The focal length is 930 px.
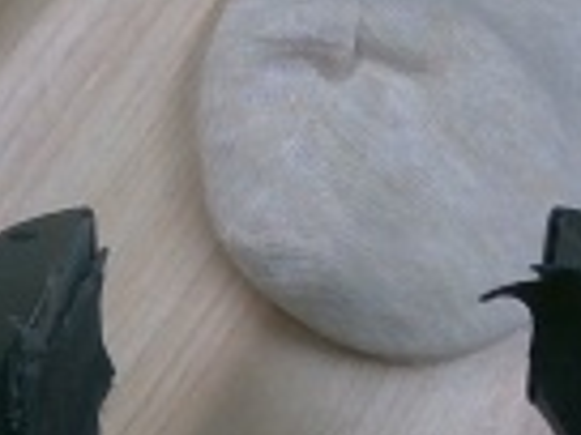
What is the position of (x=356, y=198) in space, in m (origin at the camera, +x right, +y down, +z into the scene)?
(0.011, -0.003, 0.161)

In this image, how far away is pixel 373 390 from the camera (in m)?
0.151

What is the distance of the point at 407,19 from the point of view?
0.568ft

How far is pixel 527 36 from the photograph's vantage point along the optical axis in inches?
6.96

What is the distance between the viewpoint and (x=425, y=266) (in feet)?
0.522

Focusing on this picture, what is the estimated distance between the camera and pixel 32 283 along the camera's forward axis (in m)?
0.089

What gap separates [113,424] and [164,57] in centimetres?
6.3

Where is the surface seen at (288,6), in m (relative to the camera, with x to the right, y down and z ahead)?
(-0.001, -0.037, 0.170)

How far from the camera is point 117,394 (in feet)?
0.472

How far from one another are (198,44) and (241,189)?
27 mm

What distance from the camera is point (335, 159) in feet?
0.533

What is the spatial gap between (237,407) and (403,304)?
33 mm

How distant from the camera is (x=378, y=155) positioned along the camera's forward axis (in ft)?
0.538

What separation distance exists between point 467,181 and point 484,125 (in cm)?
1.1

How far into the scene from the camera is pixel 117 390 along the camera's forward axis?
5.67 inches

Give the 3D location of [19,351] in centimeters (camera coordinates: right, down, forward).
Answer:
(-2.3, 1.2, 7.8)

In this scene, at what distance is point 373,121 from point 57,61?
2.18 inches
